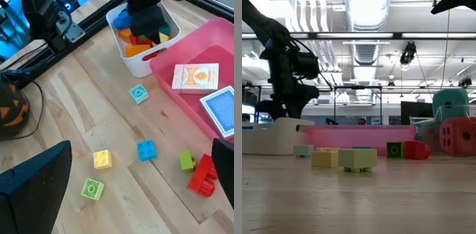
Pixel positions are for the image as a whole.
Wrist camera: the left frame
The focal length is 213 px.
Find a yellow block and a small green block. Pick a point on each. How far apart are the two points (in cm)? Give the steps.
Yellow block: pixel (102, 159), depth ≈ 42.4 cm
Small green block: pixel (186, 160), depth ≈ 36.2 cm
Difference across the image ≈ 14.9 cm
Depth difference = 42.4 - 36.2 = 6.2 cm
Straight-line distance = sqrt(difference across the image^2 + depth difference^2) = sqrt(14.9^2 + 6.2^2) = 16.1 cm
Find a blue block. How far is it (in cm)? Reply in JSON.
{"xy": [147, 149], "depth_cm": 40.5}
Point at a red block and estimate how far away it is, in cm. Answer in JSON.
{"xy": [202, 177], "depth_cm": 34.0}
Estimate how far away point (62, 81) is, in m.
0.603
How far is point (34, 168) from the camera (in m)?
0.074
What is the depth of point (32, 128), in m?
0.549
